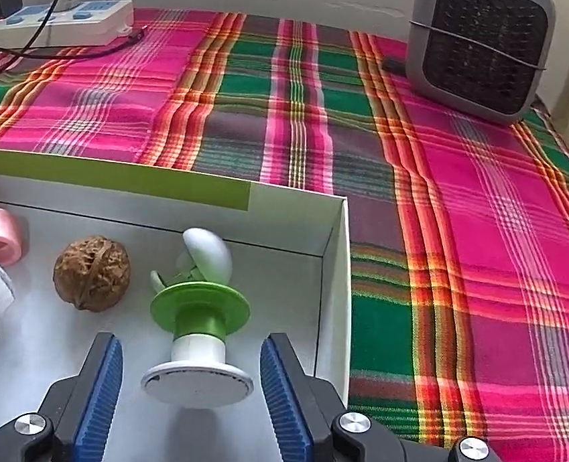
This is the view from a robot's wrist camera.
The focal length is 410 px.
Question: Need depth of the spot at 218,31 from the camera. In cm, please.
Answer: 36.8 cm

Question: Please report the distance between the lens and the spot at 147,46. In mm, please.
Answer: 330 mm

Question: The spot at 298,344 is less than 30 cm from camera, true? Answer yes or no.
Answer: yes

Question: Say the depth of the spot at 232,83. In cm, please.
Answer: 29.0 cm

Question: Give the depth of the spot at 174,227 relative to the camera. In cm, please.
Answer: 17.6 cm

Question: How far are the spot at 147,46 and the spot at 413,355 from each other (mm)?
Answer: 325 mm

